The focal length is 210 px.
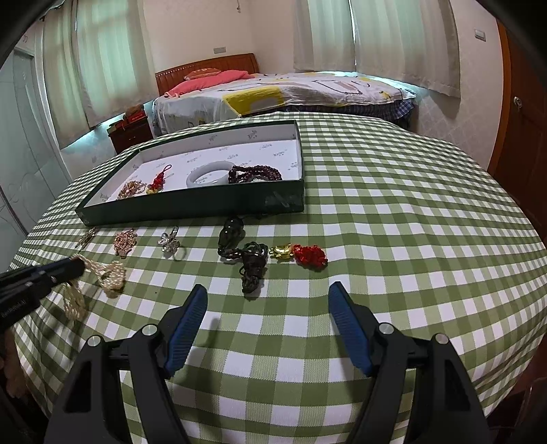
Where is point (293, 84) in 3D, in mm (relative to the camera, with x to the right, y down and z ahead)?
(90, -581, 748)

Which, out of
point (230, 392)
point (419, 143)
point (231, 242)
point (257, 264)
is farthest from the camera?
point (419, 143)

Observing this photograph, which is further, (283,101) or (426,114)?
(426,114)

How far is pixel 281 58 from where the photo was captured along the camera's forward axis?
1.972 m

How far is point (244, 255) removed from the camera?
6.07 inches

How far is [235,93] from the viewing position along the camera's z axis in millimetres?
586

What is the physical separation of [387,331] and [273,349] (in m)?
0.065

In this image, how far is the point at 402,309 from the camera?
112mm

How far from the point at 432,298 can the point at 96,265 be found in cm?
28.4

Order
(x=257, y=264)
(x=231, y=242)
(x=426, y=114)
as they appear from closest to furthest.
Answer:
(x=257, y=264), (x=231, y=242), (x=426, y=114)

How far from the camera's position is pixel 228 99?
56.4cm

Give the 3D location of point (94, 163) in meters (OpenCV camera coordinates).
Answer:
(-2.122, -0.743, 1.760)

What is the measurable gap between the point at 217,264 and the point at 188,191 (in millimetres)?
73

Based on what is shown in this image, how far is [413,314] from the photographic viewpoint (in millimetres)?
107

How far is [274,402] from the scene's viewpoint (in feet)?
0.258

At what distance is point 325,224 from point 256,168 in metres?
0.116

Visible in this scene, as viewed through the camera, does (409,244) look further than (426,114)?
No

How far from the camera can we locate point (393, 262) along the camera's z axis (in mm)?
142

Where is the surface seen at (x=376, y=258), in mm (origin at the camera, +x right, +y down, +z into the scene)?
(79, 27, 147)

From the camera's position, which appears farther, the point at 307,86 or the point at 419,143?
the point at 307,86

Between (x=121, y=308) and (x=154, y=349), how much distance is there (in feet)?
0.359

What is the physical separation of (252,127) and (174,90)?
212.2 cm

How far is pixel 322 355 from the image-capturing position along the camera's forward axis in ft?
0.322
